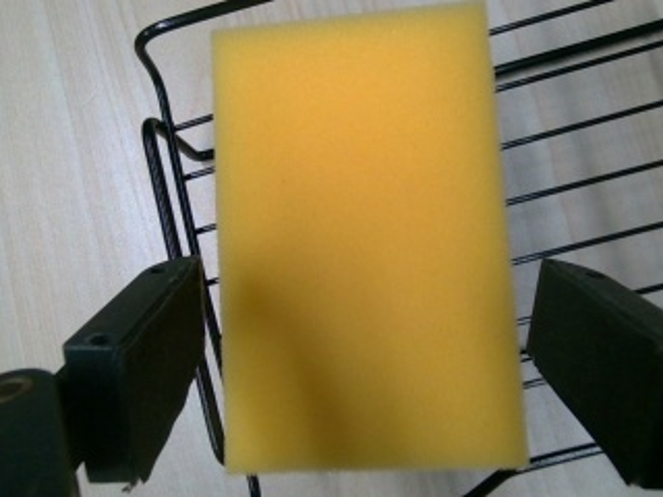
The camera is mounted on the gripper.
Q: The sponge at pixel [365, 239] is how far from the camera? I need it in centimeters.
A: The depth is 10.4 centimeters.
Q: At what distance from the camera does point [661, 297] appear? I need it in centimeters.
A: Roughly 16.4 centimeters from the viewpoint.
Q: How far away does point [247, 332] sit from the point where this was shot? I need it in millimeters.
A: 104 millimeters from the camera.
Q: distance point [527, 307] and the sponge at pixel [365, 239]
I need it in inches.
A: Just about 3.7 inches.
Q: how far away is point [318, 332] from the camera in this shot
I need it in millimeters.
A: 103 millimeters, roughly.
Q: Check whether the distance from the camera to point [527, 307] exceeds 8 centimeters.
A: yes
